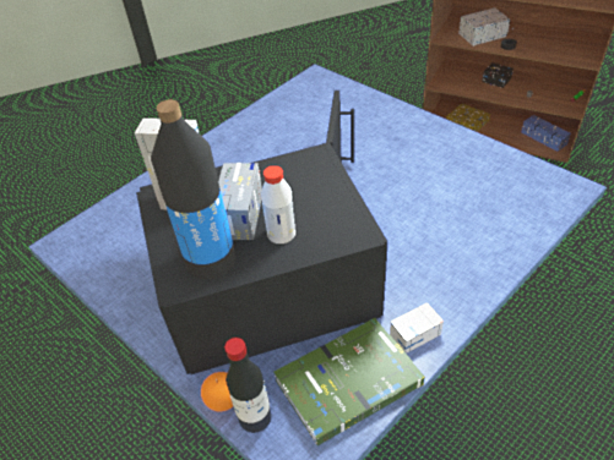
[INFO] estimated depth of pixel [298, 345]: 1.131 metres
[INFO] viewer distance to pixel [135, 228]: 1.396 metres
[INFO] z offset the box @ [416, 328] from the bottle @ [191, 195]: 0.240 metres
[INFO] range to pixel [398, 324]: 1.098 metres
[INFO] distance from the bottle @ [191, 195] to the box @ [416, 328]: 0.500 metres
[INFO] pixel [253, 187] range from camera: 1.034 metres
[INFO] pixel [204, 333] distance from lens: 1.024 metres
